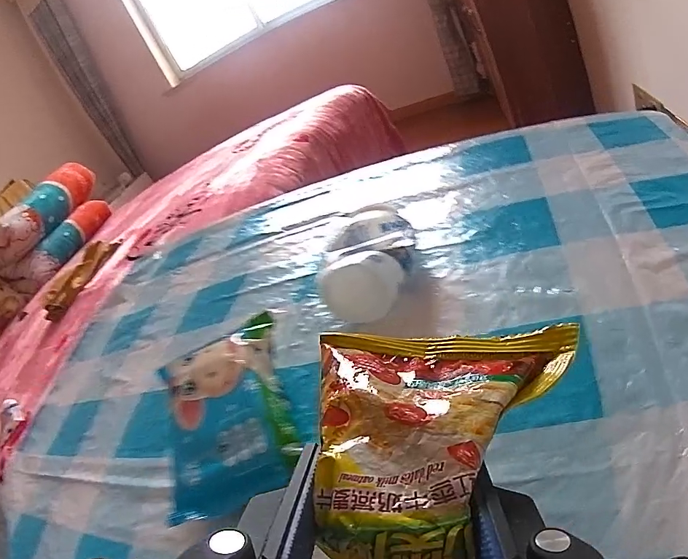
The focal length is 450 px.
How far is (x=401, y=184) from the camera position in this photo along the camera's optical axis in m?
0.36

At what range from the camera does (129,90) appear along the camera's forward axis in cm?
271.1

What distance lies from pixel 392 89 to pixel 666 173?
251.0 cm

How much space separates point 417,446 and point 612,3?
1157 mm

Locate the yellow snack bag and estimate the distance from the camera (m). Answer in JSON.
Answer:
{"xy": [431, 438], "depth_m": 0.098}

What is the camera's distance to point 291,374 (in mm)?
235

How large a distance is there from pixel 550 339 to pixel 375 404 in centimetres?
5.4

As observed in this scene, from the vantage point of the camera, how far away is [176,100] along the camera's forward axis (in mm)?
2744

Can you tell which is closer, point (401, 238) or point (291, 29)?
point (401, 238)

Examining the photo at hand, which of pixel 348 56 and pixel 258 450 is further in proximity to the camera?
pixel 348 56

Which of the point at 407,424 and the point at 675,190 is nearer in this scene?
the point at 407,424

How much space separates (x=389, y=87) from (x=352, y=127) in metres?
1.33

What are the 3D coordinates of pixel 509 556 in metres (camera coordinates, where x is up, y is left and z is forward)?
(-0.048, -0.028, 0.063)

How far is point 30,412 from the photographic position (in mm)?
721

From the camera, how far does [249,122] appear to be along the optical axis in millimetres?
2769

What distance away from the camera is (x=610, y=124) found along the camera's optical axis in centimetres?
30.9

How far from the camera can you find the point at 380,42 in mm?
2348

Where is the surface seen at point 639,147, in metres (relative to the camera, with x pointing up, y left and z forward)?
(0.105, -0.210, 0.267)
